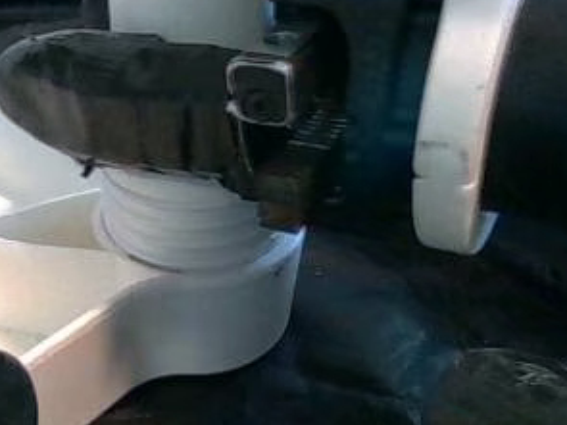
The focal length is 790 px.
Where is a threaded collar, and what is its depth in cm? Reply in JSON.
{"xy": [173, 214], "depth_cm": 19.0}
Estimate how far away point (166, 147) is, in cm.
16.4
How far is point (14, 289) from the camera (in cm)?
21.0
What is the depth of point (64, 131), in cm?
17.3
